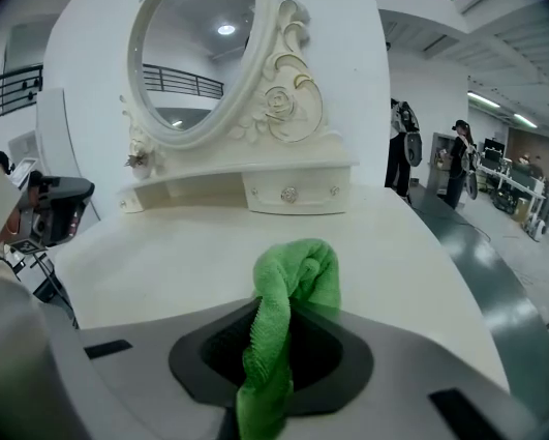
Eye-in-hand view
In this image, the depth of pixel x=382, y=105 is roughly 23.7 centimetres.
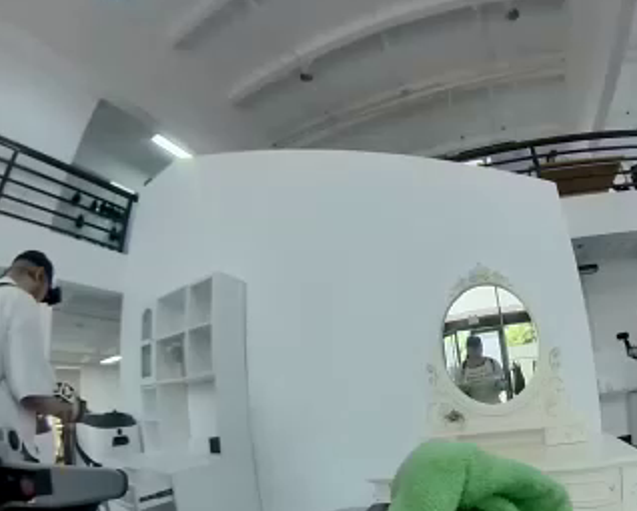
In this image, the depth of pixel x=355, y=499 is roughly 122.8 centimetres.
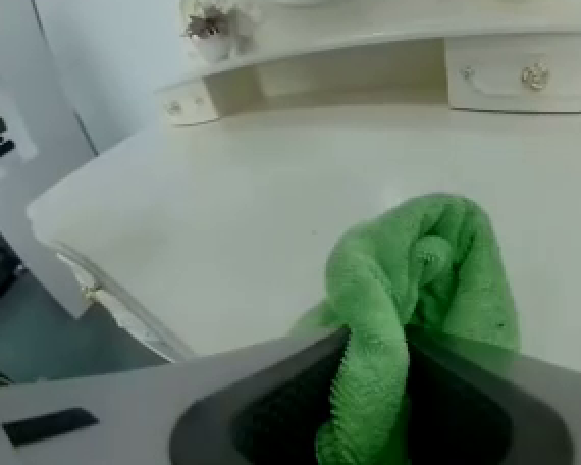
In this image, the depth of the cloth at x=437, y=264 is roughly 10.0 centimetres.
